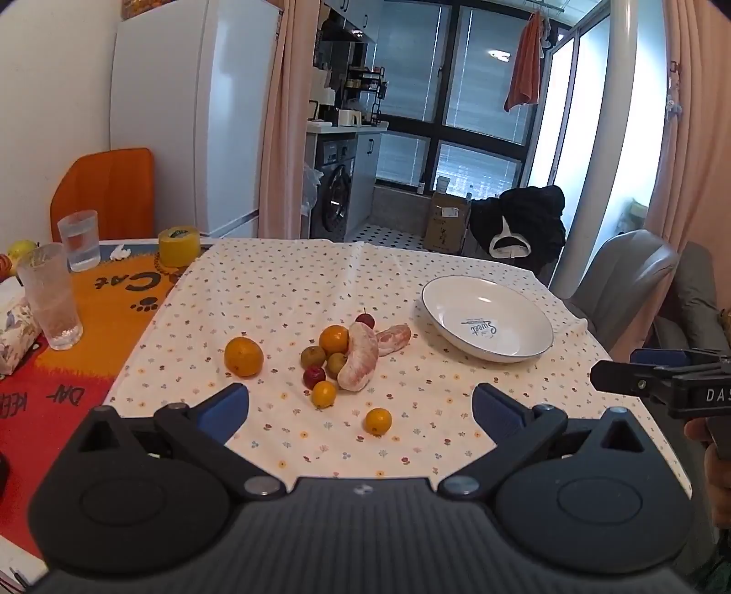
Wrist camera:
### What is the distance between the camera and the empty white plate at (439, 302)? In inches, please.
approx. 20.0 inches

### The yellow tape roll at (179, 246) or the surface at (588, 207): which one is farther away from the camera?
the surface at (588, 207)

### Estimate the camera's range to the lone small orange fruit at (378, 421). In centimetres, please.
approx. 30.7 centimetres

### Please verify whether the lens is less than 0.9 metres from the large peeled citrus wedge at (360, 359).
yes

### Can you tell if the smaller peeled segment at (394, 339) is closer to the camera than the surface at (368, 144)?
yes

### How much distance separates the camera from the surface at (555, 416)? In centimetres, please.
approx. 8.2 centimetres

